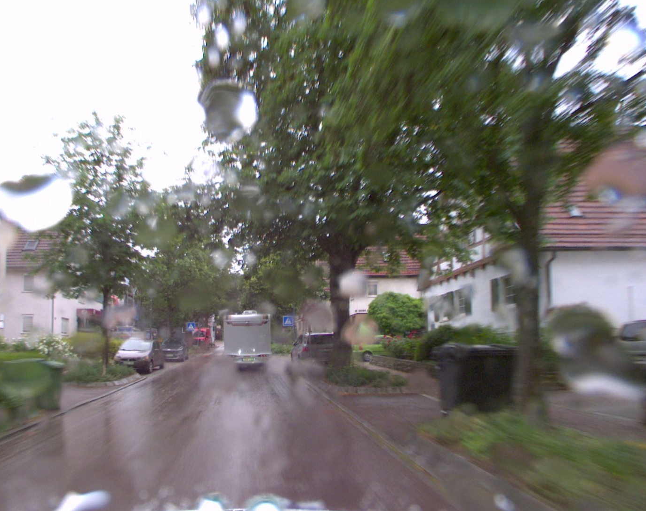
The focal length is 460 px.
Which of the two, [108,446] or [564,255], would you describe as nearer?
[108,446]

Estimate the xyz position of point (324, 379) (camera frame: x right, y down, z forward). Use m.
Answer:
(-0.02, 3.85, 14.24)

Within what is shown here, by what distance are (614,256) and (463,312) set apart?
6.31 m

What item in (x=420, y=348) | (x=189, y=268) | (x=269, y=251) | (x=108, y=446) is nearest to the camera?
(x=108, y=446)

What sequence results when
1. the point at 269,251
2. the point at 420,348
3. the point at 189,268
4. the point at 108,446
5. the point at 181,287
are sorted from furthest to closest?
the point at 181,287
the point at 189,268
the point at 420,348
the point at 269,251
the point at 108,446

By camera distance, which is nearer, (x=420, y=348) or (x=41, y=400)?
(x=41, y=400)

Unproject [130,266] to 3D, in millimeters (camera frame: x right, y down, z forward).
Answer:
(-7293, 355, 16326)

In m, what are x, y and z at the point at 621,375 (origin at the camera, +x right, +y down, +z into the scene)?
(7.55, 3.20, 13.18)

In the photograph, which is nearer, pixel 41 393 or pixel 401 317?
pixel 41 393

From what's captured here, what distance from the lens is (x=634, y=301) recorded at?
705 inches

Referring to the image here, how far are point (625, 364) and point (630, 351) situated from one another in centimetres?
40

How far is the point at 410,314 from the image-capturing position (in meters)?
30.0

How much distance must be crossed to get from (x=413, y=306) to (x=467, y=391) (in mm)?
22868

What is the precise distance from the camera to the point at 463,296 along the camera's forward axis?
23.4m

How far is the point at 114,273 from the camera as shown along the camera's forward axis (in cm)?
1626

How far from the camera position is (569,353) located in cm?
1346

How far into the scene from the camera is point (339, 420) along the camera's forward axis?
809 cm

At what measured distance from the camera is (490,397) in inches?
307

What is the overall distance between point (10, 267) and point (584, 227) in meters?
29.8

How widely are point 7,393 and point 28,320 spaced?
2317cm

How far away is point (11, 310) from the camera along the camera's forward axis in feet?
86.1

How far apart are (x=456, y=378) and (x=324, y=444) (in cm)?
267

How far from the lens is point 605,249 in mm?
17785
